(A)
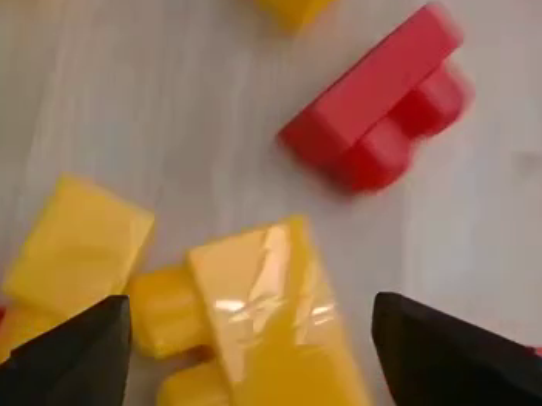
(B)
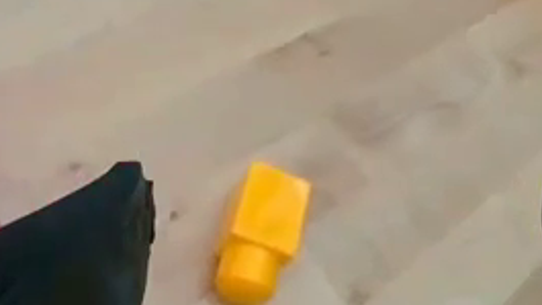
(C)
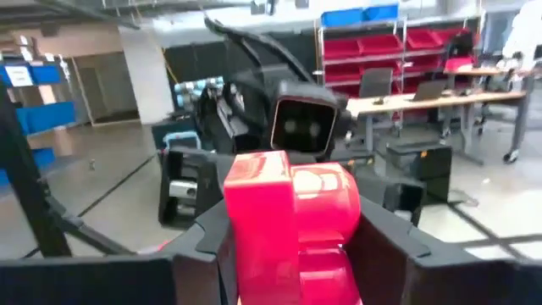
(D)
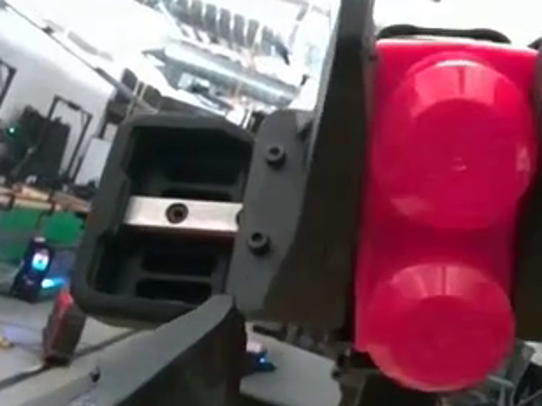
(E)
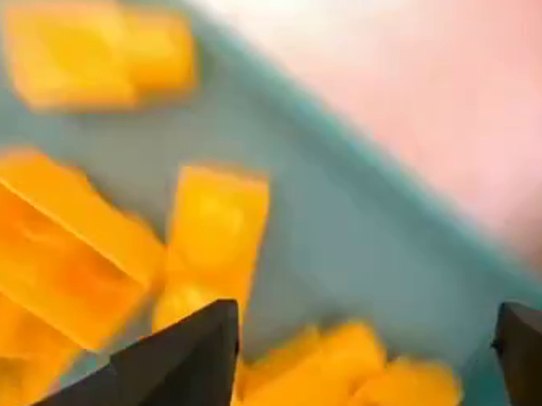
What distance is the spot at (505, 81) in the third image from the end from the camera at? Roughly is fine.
116in
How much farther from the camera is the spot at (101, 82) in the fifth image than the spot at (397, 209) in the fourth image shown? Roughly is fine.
3in
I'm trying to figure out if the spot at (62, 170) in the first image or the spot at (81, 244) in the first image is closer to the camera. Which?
the spot at (81, 244) in the first image
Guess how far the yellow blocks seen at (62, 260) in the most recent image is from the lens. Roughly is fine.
7in
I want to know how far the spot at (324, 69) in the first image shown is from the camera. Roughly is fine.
8in
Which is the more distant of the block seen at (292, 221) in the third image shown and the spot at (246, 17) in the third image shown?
the spot at (246, 17) in the third image shown
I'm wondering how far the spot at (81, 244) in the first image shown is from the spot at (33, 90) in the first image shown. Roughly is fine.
3in
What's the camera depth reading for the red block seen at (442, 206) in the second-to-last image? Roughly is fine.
4in
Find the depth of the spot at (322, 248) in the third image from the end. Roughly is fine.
3in
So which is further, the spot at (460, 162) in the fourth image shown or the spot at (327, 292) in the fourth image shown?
the spot at (327, 292) in the fourth image shown
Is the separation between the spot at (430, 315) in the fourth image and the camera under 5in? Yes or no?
yes
